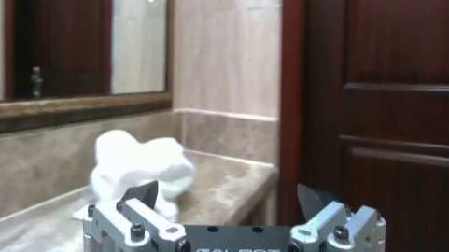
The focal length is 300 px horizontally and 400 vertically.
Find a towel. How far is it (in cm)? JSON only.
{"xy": [139, 163], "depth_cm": 60.1}
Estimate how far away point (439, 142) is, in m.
0.910
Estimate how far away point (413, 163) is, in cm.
93.9
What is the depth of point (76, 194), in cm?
69.9
